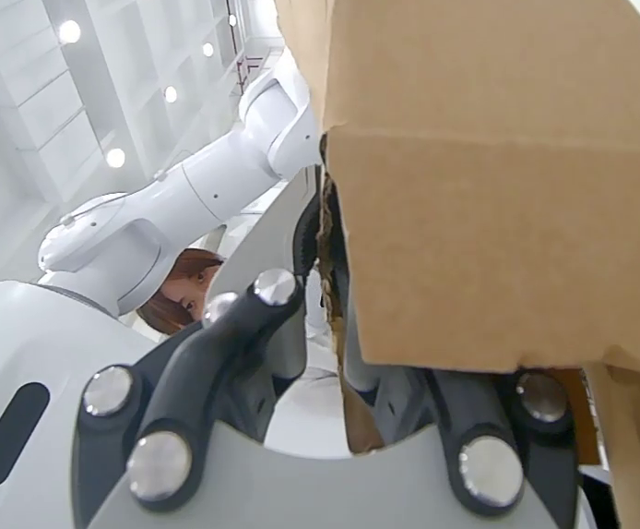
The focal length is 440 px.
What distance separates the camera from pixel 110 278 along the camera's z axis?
1.699ft

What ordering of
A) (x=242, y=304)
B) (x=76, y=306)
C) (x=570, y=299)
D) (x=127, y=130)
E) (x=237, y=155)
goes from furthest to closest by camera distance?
(x=127, y=130) > (x=237, y=155) > (x=76, y=306) > (x=242, y=304) > (x=570, y=299)

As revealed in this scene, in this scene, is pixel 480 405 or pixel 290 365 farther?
pixel 290 365

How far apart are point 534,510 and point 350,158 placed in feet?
0.18

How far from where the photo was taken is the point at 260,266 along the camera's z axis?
94 millimetres

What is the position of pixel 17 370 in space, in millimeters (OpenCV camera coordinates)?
(-223, 77, 347)

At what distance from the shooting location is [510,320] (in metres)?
0.07

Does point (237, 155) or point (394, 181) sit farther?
point (237, 155)

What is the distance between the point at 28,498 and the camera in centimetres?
31.9

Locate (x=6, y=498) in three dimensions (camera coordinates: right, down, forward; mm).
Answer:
(-202, 151, 314)

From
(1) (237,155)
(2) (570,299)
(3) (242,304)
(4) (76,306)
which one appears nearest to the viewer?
(2) (570,299)

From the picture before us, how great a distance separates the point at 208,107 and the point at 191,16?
52.97 inches

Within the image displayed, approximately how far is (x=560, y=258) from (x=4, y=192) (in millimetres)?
5215

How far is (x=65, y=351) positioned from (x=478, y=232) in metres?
0.39

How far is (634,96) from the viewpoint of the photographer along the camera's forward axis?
0.08 m

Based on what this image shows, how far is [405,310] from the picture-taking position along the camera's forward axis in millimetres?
66

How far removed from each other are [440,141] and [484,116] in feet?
0.04

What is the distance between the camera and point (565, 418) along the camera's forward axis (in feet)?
0.23

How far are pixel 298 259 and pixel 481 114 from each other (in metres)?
0.05

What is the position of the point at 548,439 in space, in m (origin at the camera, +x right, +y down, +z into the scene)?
(0.033, 0.026, 0.068)

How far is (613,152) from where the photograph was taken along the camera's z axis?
0.07 meters

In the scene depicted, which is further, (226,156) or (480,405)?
(226,156)

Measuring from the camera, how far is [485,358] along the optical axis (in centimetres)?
6.5
